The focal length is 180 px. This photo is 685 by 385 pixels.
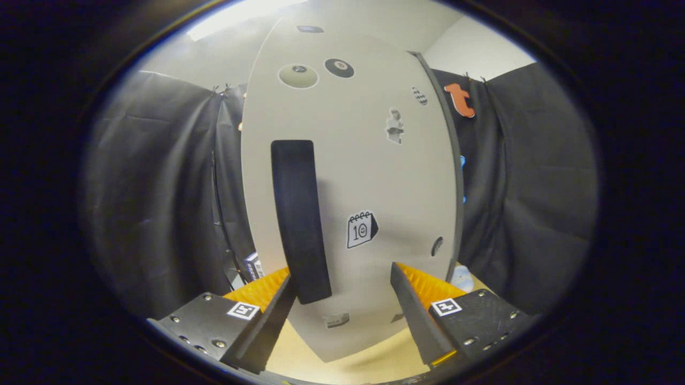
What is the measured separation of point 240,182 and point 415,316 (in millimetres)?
910

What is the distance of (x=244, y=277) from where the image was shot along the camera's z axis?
2.617 ft

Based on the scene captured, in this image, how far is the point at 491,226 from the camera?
0.730 m

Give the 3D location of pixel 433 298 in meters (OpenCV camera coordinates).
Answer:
(0.054, 0.071, 0.083)

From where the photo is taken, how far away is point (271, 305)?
78mm

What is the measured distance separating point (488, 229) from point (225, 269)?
1539 millimetres

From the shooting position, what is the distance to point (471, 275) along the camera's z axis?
62.0cm

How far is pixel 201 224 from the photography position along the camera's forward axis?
2.324ft

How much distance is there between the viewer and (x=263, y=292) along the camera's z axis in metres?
0.091

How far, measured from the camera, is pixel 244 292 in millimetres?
86

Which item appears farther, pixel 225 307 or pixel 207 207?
pixel 207 207

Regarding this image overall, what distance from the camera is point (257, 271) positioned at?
522 millimetres

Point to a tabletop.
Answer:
(342, 363)

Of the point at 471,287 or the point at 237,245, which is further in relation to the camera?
the point at 237,245

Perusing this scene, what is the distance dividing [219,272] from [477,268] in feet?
5.189

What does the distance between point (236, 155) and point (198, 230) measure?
51.8 cm

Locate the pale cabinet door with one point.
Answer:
(374,177)

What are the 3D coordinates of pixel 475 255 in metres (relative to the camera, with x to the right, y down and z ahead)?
(0.789, 0.396, 0.806)

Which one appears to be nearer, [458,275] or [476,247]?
[458,275]
